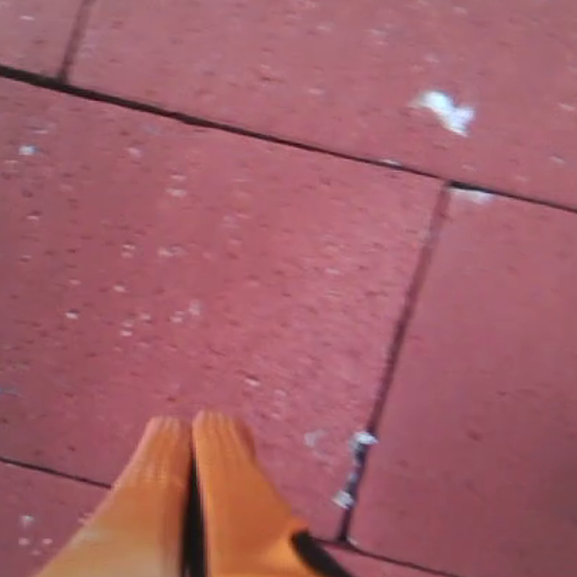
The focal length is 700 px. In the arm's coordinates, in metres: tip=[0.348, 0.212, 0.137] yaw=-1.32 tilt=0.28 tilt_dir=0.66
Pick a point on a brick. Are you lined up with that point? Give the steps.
Brick: pixel (510, 475)
Spot straight below the gripper: (228, 350)
Gap right in the picture ≈ 0.088 m
Gap up in the picture ≈ -0.036 m
Picture right, in the arm's axes = (cos(yaw), sin(yaw)) = (cos(-1.32), sin(-1.32)) = (0.248, -0.969)
Picture up, in the arm's axes = (-sin(yaw), cos(yaw)) = (0.969, 0.248)
Move = gap right × picture right + gap up × picture up = 0.088 × (0.248, -0.969) + (-0.036) × (0.969, 0.248) = (-0.013, -0.094) m
New position = tip + move = (0.348, 0.212) + (-0.013, -0.094) = (0.335, 0.118) m
Distance to move = √((-0.013)² + (-0.094)²) = 0.095 m
Lined up (within 0.02 m)? 0.095 ≥ 0.02, so no
